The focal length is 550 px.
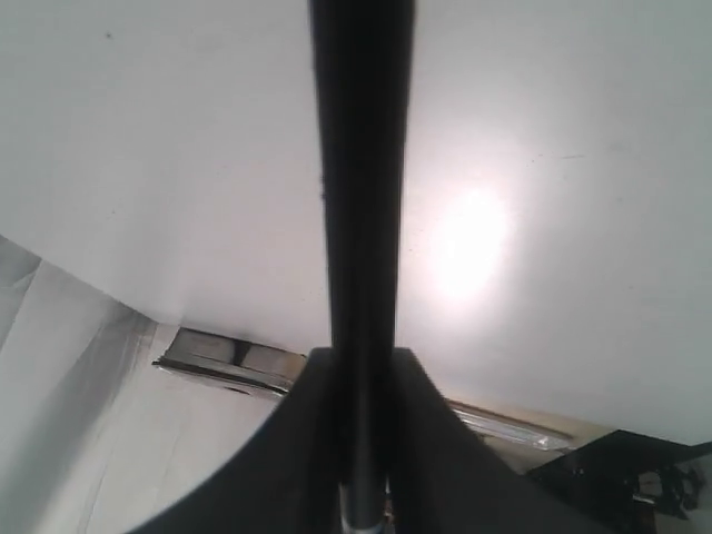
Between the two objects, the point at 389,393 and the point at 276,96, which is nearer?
the point at 389,393

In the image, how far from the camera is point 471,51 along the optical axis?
168 mm

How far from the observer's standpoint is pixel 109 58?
0.729 ft

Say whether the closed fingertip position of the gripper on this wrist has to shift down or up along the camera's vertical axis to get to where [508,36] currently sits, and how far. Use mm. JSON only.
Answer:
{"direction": "up", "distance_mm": 91}

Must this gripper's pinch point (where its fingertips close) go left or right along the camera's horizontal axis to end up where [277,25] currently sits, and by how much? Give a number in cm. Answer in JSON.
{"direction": "left", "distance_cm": 2.7}

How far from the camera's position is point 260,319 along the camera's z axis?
0.64 m

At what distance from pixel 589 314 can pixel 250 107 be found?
0.818 feet

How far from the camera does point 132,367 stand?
97.3cm

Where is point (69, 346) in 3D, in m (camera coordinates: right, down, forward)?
(-0.421, 0.155, 0.816)

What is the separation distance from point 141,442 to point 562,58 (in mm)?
1071

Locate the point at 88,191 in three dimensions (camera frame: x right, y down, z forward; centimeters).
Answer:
(-18.3, -3.4, 37.9)

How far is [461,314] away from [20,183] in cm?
33.8

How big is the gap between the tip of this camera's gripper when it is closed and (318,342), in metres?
0.57

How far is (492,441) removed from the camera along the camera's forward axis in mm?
1235

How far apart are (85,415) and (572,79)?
918mm

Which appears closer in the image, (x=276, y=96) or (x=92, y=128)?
(x=276, y=96)

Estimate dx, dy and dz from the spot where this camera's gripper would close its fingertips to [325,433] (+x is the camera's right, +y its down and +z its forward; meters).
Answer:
(-0.006, -0.002, -0.033)

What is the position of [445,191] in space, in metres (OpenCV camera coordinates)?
(0.041, -0.023, 0.251)

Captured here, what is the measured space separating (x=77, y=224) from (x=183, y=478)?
0.92 meters

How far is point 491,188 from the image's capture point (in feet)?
0.78

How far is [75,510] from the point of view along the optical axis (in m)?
0.88

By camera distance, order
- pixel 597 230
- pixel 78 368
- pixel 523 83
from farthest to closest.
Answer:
1. pixel 78 368
2. pixel 597 230
3. pixel 523 83

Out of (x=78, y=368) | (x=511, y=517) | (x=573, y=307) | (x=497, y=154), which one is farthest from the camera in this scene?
(x=78, y=368)

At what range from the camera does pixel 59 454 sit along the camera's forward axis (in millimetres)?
830

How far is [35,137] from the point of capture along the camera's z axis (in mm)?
316

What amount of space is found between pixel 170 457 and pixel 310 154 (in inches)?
42.16
